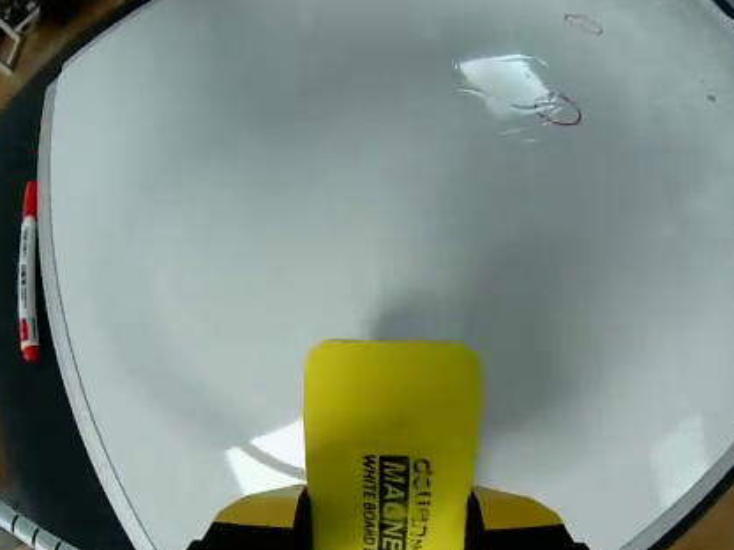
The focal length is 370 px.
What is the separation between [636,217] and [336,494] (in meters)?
0.215

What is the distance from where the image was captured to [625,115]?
19.6cm

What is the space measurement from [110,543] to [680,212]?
0.430 m

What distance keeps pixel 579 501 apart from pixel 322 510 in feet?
0.492

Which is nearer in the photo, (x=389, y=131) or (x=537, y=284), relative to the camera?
(x=537, y=284)

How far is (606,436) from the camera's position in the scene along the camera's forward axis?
0.152 metres

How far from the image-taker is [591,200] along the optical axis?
7.16 inches

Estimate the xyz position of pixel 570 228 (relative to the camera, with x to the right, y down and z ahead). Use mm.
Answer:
(108, -29, 178)

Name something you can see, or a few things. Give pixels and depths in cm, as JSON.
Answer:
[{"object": "yellow eraser", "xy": [394, 473], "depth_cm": 8.4}]

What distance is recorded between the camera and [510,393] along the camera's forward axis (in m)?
0.161

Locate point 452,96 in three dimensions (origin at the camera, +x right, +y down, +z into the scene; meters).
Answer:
(0.048, -0.108, 0.200)

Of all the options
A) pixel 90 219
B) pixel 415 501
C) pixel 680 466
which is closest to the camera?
pixel 415 501

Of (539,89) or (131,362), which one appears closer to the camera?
(131,362)

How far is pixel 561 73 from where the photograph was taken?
204mm

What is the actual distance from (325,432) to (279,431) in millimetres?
88

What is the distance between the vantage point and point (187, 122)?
207 millimetres

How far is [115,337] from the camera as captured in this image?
0.177 metres

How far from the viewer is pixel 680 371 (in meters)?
0.157
